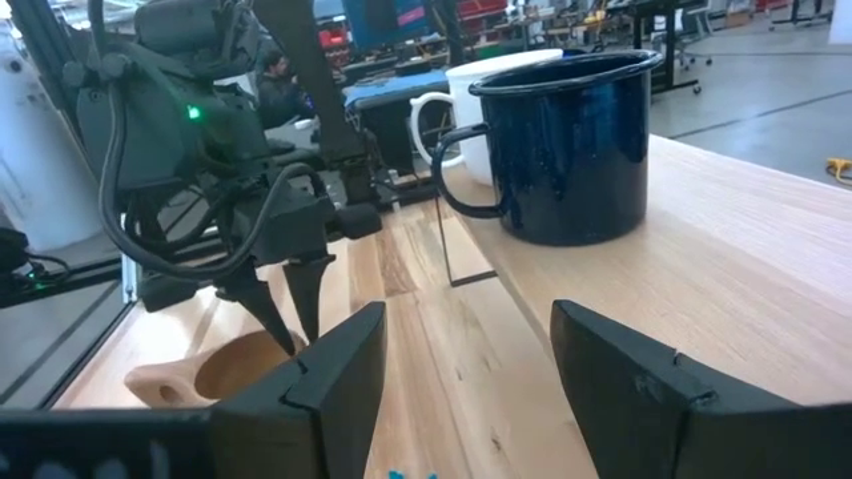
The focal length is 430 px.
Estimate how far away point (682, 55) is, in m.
4.812
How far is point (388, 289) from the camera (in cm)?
53.0
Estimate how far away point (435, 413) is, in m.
0.343
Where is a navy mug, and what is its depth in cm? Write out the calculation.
Position in the image: (573, 140)
Edges: (453, 131), (648, 153)
Size in pixels = sqrt((648 - 453)**2 + (153 - 131)**2) = 196 px
True size ~ 10.5 cm
Depth = focal length * true size / size in pixels = 430 * 10.5 / 196 = 23.0 cm
